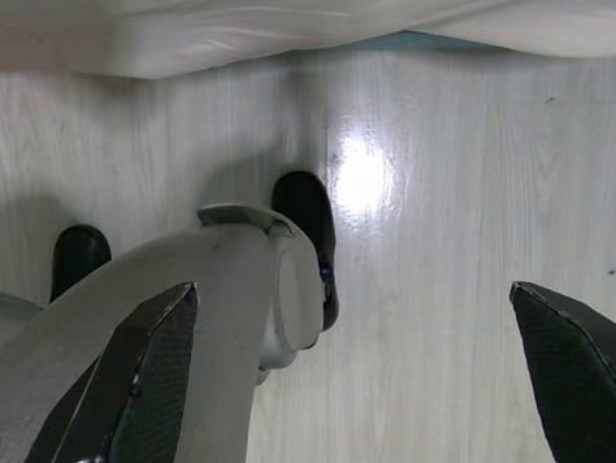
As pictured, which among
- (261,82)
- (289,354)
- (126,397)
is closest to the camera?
(126,397)

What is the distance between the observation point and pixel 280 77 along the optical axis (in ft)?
1.948

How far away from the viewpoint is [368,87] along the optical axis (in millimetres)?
604

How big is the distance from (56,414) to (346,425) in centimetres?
67.2

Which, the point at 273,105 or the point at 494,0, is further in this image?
the point at 273,105

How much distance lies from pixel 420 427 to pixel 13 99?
2.127ft

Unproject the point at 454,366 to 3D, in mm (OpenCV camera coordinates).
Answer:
(188, 173, 676)

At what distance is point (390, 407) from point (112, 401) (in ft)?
2.175

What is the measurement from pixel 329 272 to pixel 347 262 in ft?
0.101

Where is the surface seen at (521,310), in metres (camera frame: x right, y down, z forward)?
(0.046, 0.017, 0.112)

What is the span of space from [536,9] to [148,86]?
1.422ft

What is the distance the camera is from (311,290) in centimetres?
36.0

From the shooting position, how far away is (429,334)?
668 millimetres

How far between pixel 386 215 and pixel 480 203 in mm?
114

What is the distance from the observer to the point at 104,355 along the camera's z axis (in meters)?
0.083

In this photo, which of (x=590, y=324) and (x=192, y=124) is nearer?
(x=590, y=324)

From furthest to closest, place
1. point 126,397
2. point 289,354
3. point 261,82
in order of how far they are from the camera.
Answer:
1. point 261,82
2. point 289,354
3. point 126,397

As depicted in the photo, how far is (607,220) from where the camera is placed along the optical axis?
0.641 metres

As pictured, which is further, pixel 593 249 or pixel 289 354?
pixel 593 249

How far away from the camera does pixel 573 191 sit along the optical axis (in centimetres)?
63.3

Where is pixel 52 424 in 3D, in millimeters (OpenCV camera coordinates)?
(-36, 27, 74)

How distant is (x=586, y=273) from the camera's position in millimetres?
655

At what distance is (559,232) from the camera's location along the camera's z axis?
2.109 ft
